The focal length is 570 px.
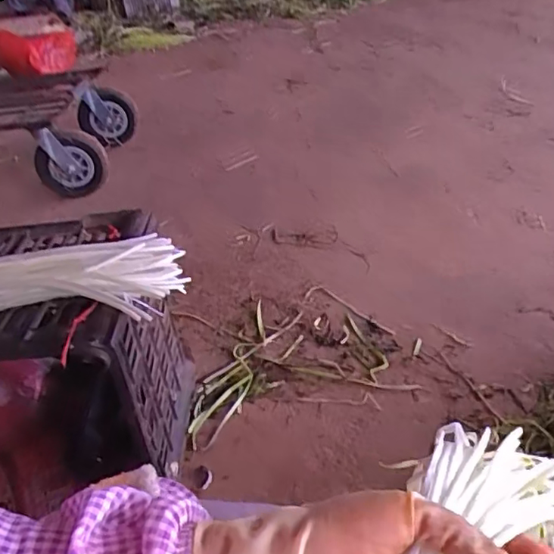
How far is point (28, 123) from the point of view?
4.820ft

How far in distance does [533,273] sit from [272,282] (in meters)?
0.511

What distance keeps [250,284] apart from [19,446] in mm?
537

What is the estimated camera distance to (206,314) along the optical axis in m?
1.128

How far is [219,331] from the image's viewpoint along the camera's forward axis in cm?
108.2

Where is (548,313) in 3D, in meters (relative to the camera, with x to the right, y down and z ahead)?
(0.490, 0.066, 1.028)

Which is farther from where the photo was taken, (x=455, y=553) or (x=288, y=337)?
(x=288, y=337)

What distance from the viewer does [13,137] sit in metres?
1.844

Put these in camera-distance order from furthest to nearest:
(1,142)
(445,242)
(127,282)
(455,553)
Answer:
(1,142) → (445,242) → (127,282) → (455,553)

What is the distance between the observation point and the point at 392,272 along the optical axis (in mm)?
1177

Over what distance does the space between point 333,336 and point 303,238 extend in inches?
12.90

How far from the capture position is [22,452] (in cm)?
82.1

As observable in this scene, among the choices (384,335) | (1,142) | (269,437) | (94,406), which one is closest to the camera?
(94,406)

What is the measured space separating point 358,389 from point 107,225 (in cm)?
47.0

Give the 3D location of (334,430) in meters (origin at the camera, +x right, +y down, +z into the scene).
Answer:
(0.088, 0.236, 0.875)

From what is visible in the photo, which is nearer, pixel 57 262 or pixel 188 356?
pixel 57 262

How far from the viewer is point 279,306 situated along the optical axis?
112.4 cm

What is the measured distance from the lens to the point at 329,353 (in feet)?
3.287

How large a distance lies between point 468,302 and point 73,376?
0.723m

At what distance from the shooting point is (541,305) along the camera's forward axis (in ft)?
3.412

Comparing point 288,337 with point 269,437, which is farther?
point 288,337

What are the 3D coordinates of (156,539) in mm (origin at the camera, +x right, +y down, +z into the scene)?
(-67, 145, 315)

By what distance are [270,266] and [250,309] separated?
0.499ft
